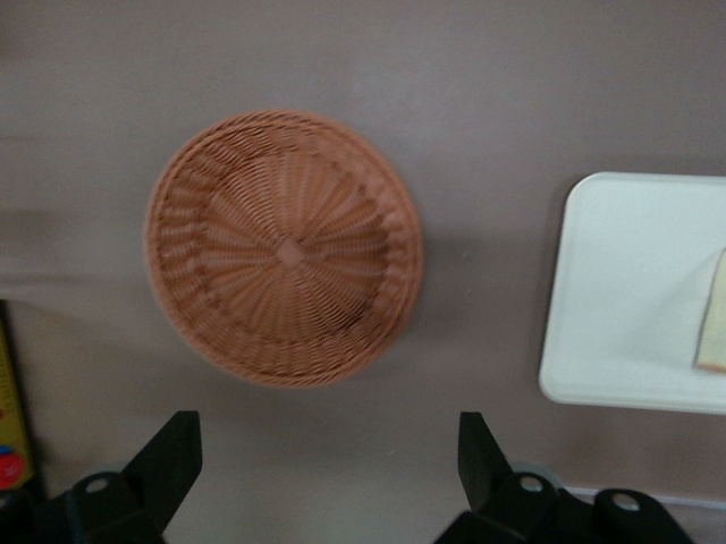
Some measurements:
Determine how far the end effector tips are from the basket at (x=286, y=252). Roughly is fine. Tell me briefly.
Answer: 0.35 m away.
